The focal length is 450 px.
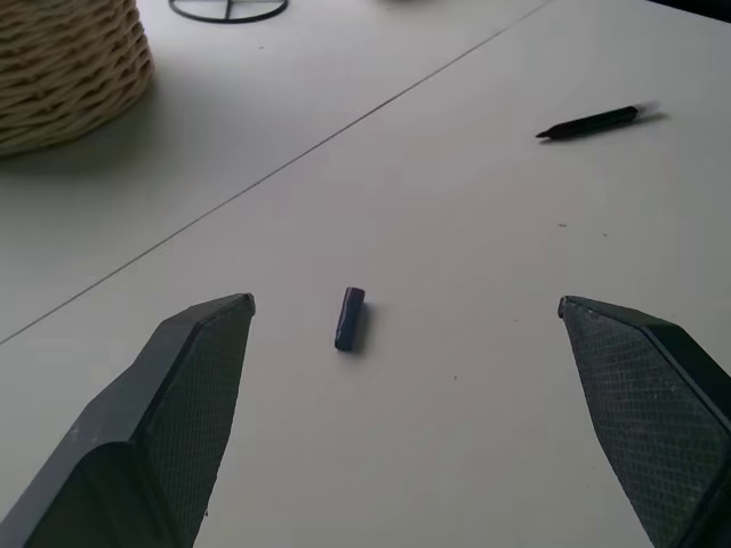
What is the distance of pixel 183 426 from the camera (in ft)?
0.216

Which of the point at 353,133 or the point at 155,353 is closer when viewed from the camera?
the point at 155,353

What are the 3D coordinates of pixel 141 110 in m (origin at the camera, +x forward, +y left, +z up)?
(0.343, 0.174, 0.128)

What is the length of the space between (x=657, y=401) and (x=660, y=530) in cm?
1.9

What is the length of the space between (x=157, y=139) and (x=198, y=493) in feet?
1.017

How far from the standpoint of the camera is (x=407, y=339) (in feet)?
0.740

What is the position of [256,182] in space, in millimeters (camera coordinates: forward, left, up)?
(299, 73, 63)

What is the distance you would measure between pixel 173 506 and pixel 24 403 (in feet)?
0.614

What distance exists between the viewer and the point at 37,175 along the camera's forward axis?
293 mm

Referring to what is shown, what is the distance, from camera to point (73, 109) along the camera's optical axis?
0.941ft

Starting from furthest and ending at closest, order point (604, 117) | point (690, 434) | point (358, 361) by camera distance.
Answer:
1. point (604, 117)
2. point (358, 361)
3. point (690, 434)

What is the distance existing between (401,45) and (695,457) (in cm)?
44.5

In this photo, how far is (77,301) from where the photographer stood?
0.235 meters

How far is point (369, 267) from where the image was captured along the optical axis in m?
0.254

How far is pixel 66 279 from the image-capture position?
0.798ft

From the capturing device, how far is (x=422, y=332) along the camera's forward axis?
0.748ft

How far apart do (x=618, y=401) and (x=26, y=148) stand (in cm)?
36.7

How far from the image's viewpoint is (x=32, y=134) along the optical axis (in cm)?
28.4

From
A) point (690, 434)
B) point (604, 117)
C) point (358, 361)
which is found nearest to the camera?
point (690, 434)

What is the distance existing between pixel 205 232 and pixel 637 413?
24.5 cm

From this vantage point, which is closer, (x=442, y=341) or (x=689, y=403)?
(x=689, y=403)

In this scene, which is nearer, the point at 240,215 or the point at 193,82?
the point at 240,215

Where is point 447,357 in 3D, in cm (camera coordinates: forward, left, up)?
(21.9, -3.9, -4.0)
